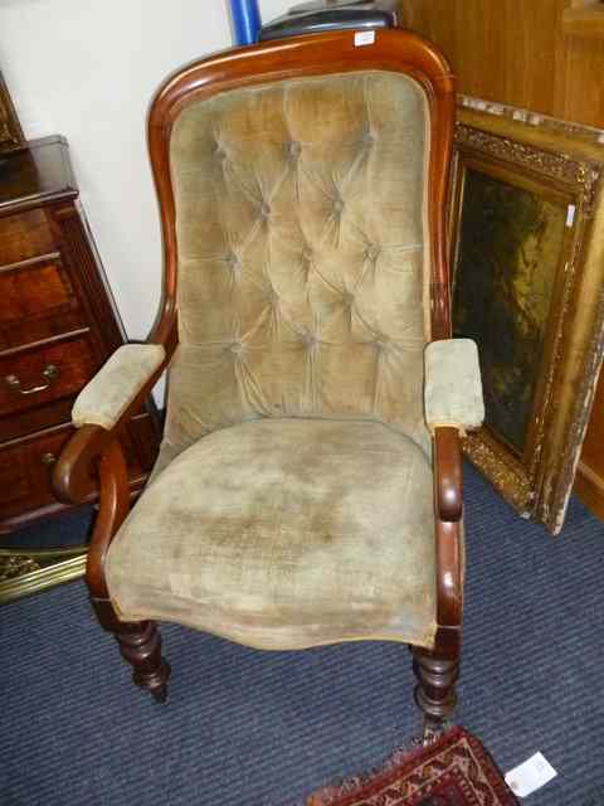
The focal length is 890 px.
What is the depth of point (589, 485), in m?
1.786
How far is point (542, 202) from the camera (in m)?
1.550
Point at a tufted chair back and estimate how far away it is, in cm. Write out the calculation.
Pixel: (302, 255)
Edge pixels: (279, 417), (321, 77)
Apparent span = √((321 − 279)² + (417 − 77)²) = 343 px
Actual span ≈ 59.2 cm
Distance = focal length × actual span ÷ apparent span = 890 × 59.2 ÷ 343 = 153.6 cm
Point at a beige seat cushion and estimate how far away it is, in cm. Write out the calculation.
Pixel: (286, 538)
Edge pixels: (110, 550), (432, 528)
Apparent span = √((432 − 110)² + (550 − 528)²) = 323 px
Actual span ≈ 48.8 cm
Distance = focal length × actual span ÷ apparent span = 890 × 48.8 ÷ 323 = 134.5 cm
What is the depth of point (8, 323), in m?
1.654
